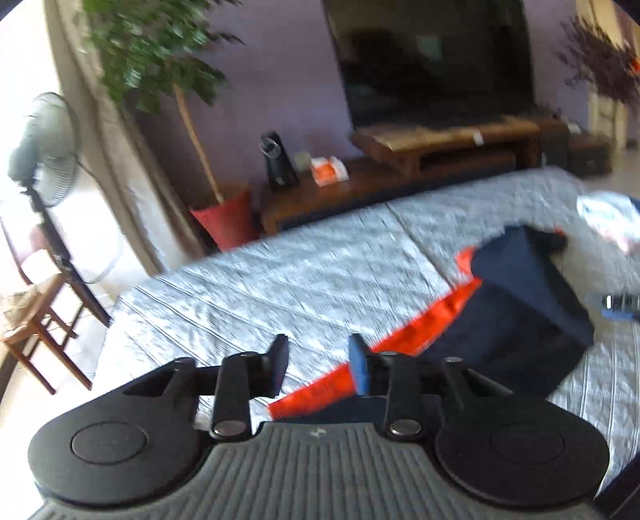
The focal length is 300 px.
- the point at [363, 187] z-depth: 104.5 cm.
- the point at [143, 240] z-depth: 101.9 cm.
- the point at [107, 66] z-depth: 63.7 cm.
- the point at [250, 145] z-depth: 122.9 cm.
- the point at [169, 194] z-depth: 102.6 cm.
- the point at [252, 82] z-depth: 106.3 cm.
